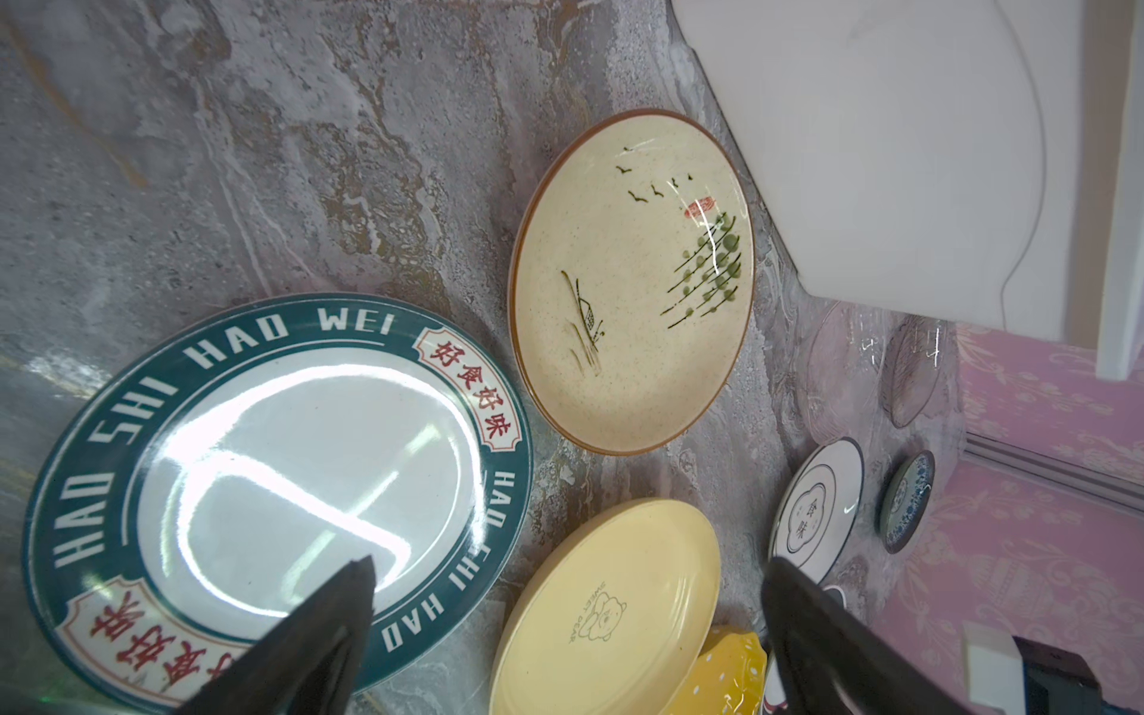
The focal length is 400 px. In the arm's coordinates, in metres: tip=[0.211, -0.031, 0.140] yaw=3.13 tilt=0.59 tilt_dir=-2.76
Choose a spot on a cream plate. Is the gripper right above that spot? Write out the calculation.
Cream plate: pixel (605, 631)
Going straight down, the gripper lands at: (426, 403)
Offset right in the image ~ 0.117 m
Offset up in the image ~ -0.200 m
Image right, in the arm's axes = (cos(yaw), sin(yaw)) = (cos(3.13), sin(3.13)) = (-1.000, 0.012)
Image up, in the arm's axes = (-sin(yaw), cos(yaw)) = (-0.012, -1.000)
Move = offset right * image right + offset up * image up = 0.117 * (-1.000, 0.012) + (-0.200) * (-0.012, -1.000) = (-0.115, 0.201) m
New position = tip + move = (0.211, -0.031) + (-0.115, 0.201) = (0.096, 0.170) m
Distance to move = sqrt((-0.115)**2 + 0.201**2) = 0.232 m
Lined up (within 0.02 m)? 0.232 >= 0.02, so no
